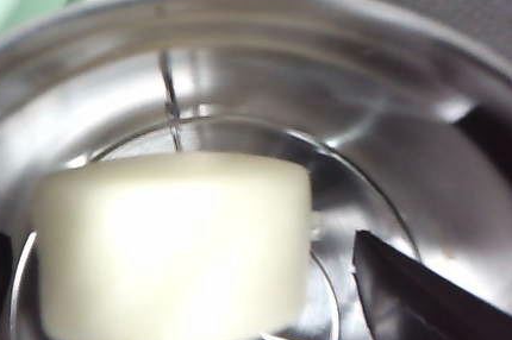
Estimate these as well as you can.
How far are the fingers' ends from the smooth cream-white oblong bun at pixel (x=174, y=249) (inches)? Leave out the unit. 1
